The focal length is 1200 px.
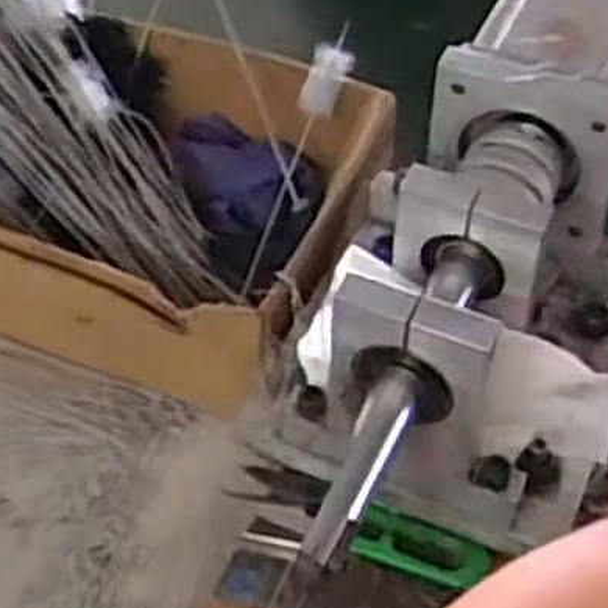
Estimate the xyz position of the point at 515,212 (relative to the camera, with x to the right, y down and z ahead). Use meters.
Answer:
(0.084, -0.036, 0.477)

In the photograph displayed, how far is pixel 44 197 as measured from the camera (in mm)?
638

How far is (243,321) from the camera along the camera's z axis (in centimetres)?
55.3

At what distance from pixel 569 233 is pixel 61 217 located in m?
0.265

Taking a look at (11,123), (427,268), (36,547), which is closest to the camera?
(427,268)

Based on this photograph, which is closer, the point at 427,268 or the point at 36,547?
the point at 427,268

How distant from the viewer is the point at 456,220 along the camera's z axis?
489 mm

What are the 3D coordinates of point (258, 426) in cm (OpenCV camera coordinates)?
(-2.0, 5.3, 53.3)

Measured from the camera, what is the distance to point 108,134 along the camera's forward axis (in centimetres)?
65.3

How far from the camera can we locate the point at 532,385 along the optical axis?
0.518 m

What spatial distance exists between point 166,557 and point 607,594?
27.5 cm

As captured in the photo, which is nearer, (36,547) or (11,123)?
(36,547)

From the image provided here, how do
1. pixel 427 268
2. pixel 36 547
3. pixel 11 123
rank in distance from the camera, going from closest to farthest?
pixel 427 268
pixel 36 547
pixel 11 123

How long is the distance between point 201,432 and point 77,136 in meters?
0.175

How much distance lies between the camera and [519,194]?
0.493 m

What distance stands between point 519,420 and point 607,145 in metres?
0.124

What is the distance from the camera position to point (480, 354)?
17.19 inches

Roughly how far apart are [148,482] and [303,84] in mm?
238

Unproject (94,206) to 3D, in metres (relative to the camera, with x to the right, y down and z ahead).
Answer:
(-0.112, -0.052, 0.635)

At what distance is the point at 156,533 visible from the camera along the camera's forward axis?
58.0 cm

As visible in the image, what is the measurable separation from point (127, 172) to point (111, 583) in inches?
8.68

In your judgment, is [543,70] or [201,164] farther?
[201,164]

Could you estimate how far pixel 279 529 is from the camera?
0.531 metres
